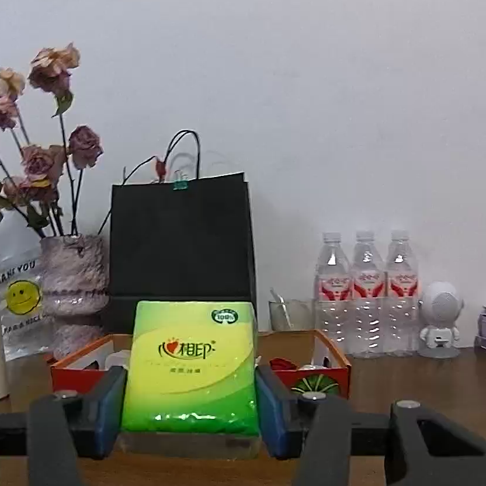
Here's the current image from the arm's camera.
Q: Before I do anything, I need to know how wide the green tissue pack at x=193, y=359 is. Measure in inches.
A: 1.5 in
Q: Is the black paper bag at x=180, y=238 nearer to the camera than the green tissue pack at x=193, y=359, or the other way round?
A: the green tissue pack
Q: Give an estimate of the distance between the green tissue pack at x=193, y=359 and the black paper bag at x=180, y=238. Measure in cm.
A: 60.3 cm
